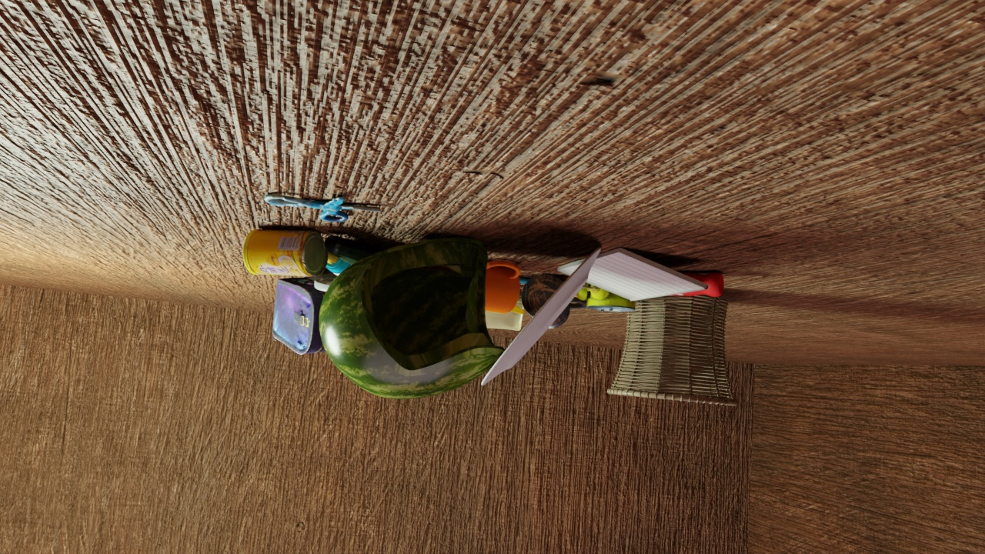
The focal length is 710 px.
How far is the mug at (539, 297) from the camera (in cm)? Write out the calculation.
Edge pixels: (531, 275), (566, 320)
Actual size across the line of sight ≈ 10.1 cm
Apparent size = √((566 − 531)² + (320 − 275)²) = 57 px
Depth = focal length × actual size / apparent size = 710 × 10.1 / 57 = 125.8 cm
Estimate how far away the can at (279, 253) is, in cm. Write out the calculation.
Edge pixels: (242, 253), (327, 253)
Actual size across the line of sight ≈ 12.2 cm
Apparent size = 327 − 242 = 85 px
Depth = focal length × actual size / apparent size = 710 × 12.2 / 85 = 101.9 cm
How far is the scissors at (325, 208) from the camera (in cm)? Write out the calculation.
Edge pixels: (266, 202), (380, 207)
Actual size across the line of sight ≈ 13.5 cm
Apparent size = √((380 − 266)² + (207 − 202)²) = 114 px
Depth = focal length × actual size / apparent size = 710 × 13.5 / 114 = 84.1 cm
